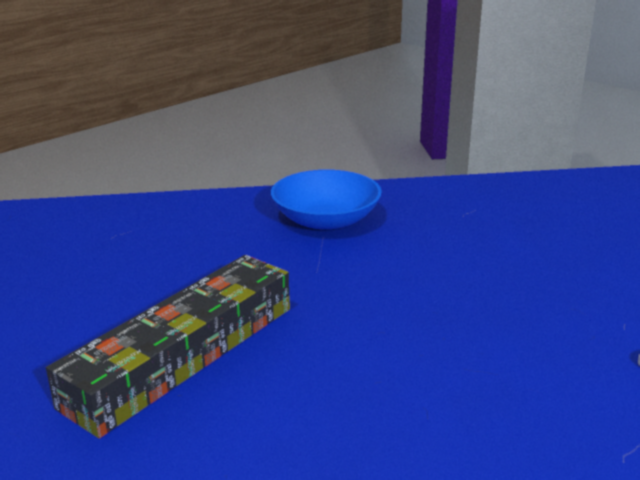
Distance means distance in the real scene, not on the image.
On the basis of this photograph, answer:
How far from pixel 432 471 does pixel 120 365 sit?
0.205 m

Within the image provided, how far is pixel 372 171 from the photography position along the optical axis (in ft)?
9.832

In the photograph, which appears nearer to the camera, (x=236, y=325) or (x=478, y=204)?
(x=236, y=325)

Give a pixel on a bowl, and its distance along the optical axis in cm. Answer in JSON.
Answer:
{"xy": [326, 197], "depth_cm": 78.6}

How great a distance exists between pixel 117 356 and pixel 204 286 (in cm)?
9.8

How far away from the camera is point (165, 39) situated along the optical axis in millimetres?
3598

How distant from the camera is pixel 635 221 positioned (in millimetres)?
748

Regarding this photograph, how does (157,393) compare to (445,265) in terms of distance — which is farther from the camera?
(445,265)

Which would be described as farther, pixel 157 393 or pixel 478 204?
pixel 478 204

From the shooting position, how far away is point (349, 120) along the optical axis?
3534 millimetres

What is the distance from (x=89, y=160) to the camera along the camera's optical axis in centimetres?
312.2

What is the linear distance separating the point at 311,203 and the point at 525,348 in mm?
291

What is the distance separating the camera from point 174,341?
515 millimetres

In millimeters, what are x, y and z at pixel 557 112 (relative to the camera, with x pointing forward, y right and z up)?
(1892, 582, 312)

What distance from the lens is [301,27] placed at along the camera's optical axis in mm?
4196

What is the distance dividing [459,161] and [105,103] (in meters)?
2.028

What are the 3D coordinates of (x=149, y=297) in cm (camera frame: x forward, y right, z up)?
(63.2, -13.9, -4.7)

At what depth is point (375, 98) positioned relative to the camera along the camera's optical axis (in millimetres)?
3826
